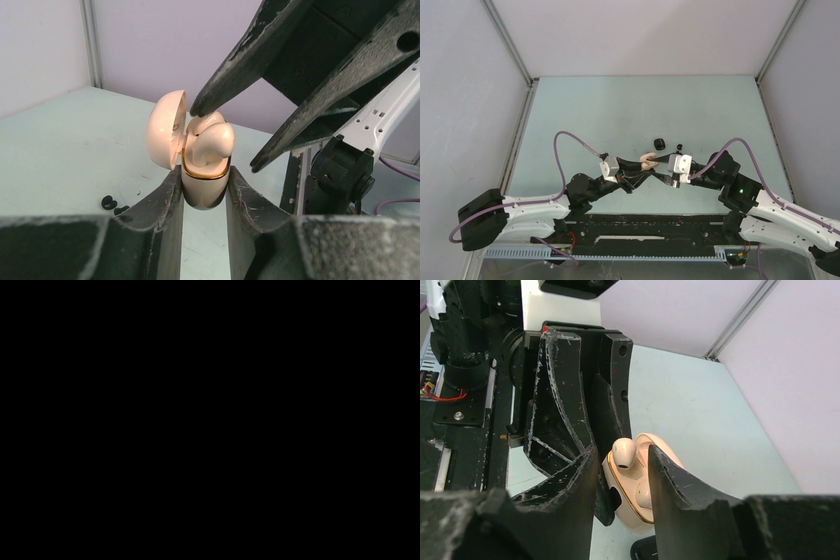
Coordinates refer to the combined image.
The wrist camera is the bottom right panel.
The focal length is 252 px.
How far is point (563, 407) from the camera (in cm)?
15.2
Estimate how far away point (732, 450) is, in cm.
64.6
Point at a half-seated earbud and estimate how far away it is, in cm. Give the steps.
Position in the image: (623, 450)
Edge pixels: (620, 468), (626, 438)
Size in the image = sqrt((626 - 620)^2 + (468 - 438)^2) = 31 px
True size: about 1.8 cm
Distance = focal length * true size / size in the image = 252 * 1.8 / 31 = 14.6 cm
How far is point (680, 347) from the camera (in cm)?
92.4
